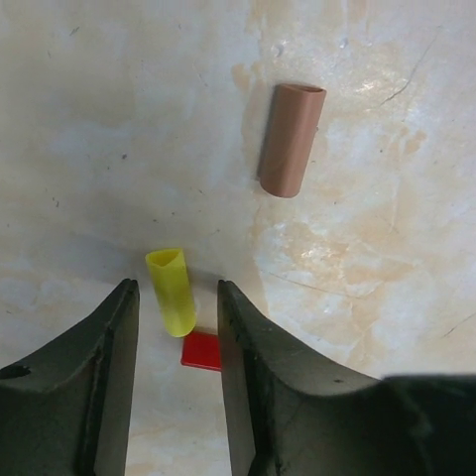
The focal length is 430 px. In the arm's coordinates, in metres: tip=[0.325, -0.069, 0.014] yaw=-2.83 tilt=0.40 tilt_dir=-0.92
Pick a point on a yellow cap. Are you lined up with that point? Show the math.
Yellow cap: at (166, 260)
Going straight down, the gripper lands at: (177, 293)
Offset right in the picture: about -0.003 m
Offset up in the picture: about 0.013 m
Picture right, in the arm's axes = (cos(yaw), sin(yaw)) = (cos(-2.83), sin(-2.83)) = (-0.952, -0.307)
Picture up, in the arm's axes = (-sin(yaw), cos(yaw)) = (0.307, -0.952)
Move = offset right * picture right + offset up * picture up = -0.003 * (-0.952, -0.307) + 0.013 * (0.307, -0.952) = (0.007, -0.011) m
Goal = tip + move = (0.325, -0.069) + (0.007, -0.011) = (0.332, -0.080) m
Length of the move = sqrt(0.007^2 + (-0.011)^2) = 0.013 m
Lined up (within 0.02 m)? 0.013 < 0.02, so yes
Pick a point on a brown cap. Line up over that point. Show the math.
Brown cap: at (297, 99)
Going straight down, the gripper lands at: (177, 293)
Offset right in the picture: about 0.033 m
Offset up in the picture: about 0.066 m
Picture right, in the arm's axes = (cos(yaw), sin(yaw)) = (cos(-2.83), sin(-2.83)) = (-0.952, -0.307)
Picture up, in the arm's axes = (-sin(yaw), cos(yaw)) = (0.307, -0.952)
Move = offset right * picture right + offset up * picture up = 0.033 * (-0.952, -0.307) + 0.066 * (0.307, -0.952) = (-0.011, -0.073) m
Goal = tip + move = (0.325, -0.069) + (-0.011, -0.073) = (0.314, -0.142) m
Length of the move = sqrt((-0.011)^2 + (-0.073)^2) = 0.074 m
Lined up before moving (within 0.02 m)? 0.074 >= 0.02, so no
